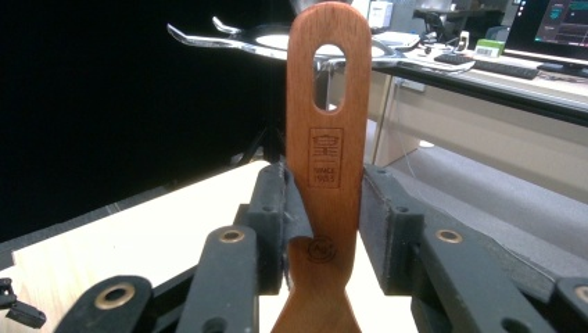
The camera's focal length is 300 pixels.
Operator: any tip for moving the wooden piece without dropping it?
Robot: keep a firm grip, move slowly
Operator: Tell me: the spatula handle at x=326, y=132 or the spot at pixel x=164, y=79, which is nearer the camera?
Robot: spatula handle at x=326, y=132
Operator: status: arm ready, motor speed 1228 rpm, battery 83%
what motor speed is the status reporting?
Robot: 1228 rpm
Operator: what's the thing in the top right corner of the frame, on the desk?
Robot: a computer monitor
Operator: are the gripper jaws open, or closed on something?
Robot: closed on something
